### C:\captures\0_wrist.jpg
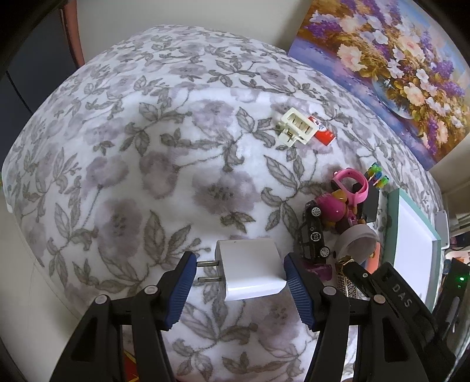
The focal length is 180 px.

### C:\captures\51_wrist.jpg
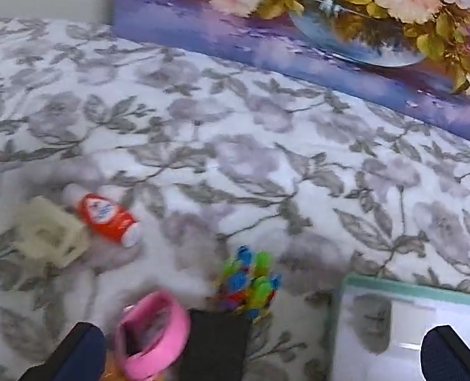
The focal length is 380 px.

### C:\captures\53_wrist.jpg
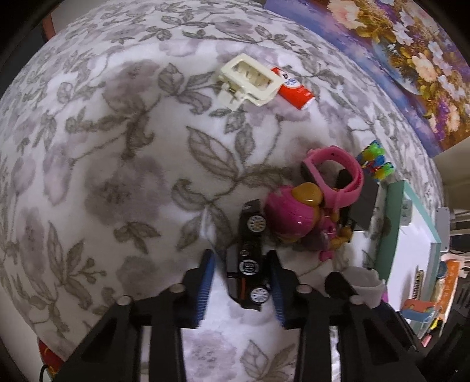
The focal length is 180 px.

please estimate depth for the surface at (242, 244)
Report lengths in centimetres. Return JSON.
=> {"result_cm": 11.2}
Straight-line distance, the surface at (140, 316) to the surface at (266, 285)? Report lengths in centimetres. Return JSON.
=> {"result_cm": 7.5}
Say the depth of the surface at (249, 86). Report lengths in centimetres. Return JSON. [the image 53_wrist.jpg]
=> {"result_cm": 12.5}
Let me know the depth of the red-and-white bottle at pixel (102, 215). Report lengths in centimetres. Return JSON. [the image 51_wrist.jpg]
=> {"result_cm": 27.7}
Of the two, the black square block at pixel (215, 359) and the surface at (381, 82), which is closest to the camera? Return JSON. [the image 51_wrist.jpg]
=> {"result": "black square block at pixel (215, 359)"}
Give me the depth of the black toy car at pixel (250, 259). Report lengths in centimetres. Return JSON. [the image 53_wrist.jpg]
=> {"result_cm": 10.8}
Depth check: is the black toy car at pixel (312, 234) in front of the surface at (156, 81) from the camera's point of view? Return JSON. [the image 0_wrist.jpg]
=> {"result": true}
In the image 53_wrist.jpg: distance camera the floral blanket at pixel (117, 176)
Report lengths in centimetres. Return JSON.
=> {"result_cm": 11.4}
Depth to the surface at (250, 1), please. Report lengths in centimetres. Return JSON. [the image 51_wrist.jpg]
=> {"result_cm": 40.5}
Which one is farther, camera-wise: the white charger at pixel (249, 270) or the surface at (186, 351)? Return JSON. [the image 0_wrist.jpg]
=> {"result": "surface at (186, 351)"}
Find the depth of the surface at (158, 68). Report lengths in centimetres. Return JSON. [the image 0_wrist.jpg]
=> {"result_cm": 25.0}
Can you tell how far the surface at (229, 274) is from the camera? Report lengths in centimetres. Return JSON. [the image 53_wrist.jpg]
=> {"result_cm": 11.3}
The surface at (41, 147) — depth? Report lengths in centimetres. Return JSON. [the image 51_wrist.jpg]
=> {"result_cm": 33.4}
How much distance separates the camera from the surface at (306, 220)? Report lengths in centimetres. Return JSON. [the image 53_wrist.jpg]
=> {"result_cm": 10.8}
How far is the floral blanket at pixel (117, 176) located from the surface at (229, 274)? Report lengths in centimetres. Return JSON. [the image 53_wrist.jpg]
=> {"result_cm": 10.9}
